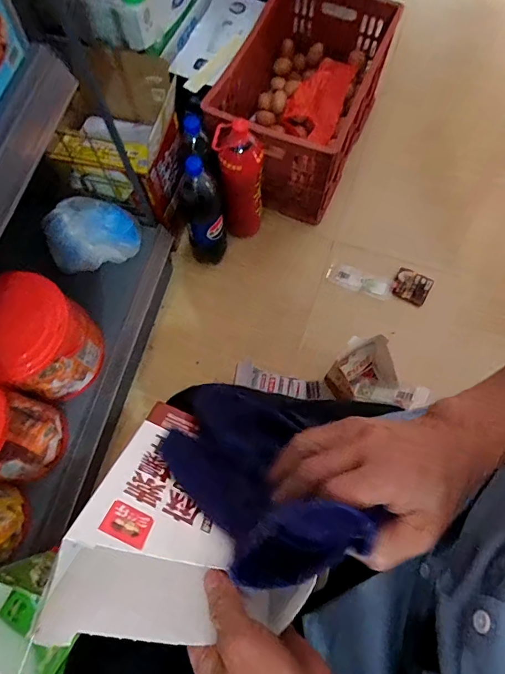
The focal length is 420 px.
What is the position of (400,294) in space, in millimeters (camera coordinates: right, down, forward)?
(352, -102, 986)

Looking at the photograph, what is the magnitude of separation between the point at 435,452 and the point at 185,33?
3.442 feet

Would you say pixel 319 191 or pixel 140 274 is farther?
pixel 319 191

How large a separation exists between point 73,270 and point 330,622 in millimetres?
691

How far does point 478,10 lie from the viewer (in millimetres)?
1074

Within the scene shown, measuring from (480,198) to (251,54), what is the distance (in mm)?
728

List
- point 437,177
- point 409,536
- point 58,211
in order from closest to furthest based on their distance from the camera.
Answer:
point 409,536 → point 58,211 → point 437,177

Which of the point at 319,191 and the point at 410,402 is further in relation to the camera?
the point at 319,191

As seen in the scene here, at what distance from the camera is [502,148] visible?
129.1 cm

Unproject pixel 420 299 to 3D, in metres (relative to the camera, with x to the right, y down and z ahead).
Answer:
(0.395, -0.089, 0.977)

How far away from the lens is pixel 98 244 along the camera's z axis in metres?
0.743

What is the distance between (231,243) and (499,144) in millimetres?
931

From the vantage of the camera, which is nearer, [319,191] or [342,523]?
[342,523]

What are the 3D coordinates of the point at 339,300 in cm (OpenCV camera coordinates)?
(20.8, -8.8, 99.0)

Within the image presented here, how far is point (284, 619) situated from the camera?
0.276 meters

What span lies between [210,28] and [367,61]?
38.8 centimetres

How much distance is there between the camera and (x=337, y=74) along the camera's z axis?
3.385 ft

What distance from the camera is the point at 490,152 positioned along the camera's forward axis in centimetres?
129.8

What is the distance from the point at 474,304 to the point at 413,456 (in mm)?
835

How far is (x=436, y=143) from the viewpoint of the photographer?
1.333 meters

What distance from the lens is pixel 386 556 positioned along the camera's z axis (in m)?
0.237

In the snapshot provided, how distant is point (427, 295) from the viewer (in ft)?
3.205

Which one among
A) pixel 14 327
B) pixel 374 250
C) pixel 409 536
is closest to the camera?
pixel 409 536
